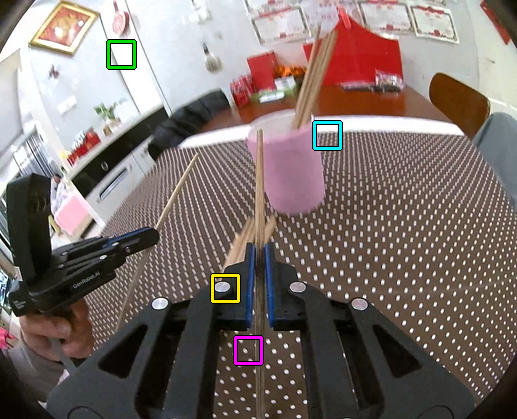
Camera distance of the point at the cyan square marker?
15.0 inches

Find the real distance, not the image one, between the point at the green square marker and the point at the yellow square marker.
73.0 inches

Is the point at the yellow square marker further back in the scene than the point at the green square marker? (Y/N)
N

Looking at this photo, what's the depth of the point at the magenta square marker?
5.7 inches

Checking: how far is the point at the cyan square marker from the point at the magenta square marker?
15.4 inches

